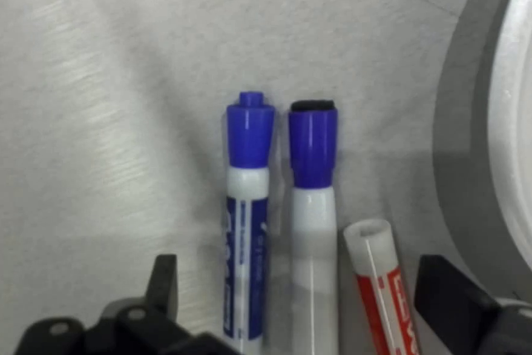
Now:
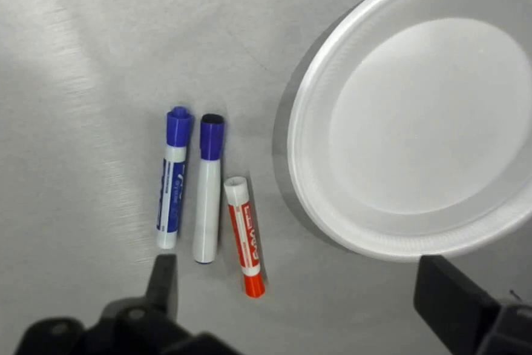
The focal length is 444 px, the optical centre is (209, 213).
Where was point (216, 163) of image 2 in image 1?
[327, 194]
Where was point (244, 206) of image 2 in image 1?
[393, 277]
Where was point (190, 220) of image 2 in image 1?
[283, 309]
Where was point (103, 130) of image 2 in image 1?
[111, 158]
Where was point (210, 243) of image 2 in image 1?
[327, 354]
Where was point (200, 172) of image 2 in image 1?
[295, 215]
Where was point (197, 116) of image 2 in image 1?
[281, 107]
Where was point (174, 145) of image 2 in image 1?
[245, 165]
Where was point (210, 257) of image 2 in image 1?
out of view
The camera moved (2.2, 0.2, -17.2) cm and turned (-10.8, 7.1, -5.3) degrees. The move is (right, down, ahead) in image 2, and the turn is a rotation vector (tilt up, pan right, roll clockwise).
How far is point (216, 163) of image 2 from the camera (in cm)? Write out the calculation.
In image 1: (327, 194)
Lens distortion: small
Without the rotation = (327, 194) rotated by (10.8, -7.1, 5.3) degrees = (277, 119)
Disparity in x = 277 − 216 = 61 px
Pixels from centre = 277 − 209 = 68 px
Depth = (focal length × move right − pixels from centre × move ahead) ÷ disparity = (444 × 2.2 − 68 × (-17.2)) ÷ 61 = (976.8 − (-1169.6)) ÷ 61 = 2146.4 ÷ 61 = 35.2 cm
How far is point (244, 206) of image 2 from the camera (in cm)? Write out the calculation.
In image 1: (393, 277)
Lens distortion: small
Without the rotation = (393, 277) rotated by (10.8, -7.1, 5.3) degrees = (327, 205)
Disparity in x = 327 − 244 = 83 px
Pixels from centre = 327 − 209 = 118 px
Depth = (focal length × move right − pixels from centre × move ahead) ÷ disparity = (444 × 2.2 − 118 × (-17.2)) ÷ 83 = (976.8 − (-2029.6)) ÷ 83 = 3006.4 ÷ 83 = 36.2 cm
